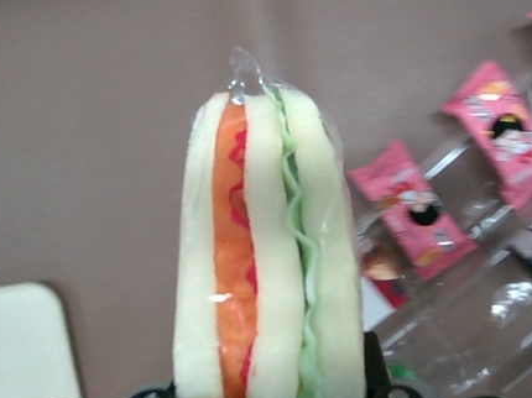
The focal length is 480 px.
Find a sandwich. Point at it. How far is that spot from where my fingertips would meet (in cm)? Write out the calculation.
Where the fingertips would meet: pixel (293, 352), depth ≈ 15.5 cm
Sandwich: pixel (270, 357), depth ≈ 11.8 cm
Forward = object depth - fingertip depth = 11.8 - 15.5 = -3.7 cm
Right of the fingertips ≈ -0.3 cm
Down from the fingertips ≈ -1.1 cm
Distance = √(forward² + right² + down²) = √((-3.7)² + (-0.3)² + (-1.1)²) = 3.9 cm
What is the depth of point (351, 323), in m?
0.12
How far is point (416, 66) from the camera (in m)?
0.48
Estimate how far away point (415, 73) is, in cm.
48.0
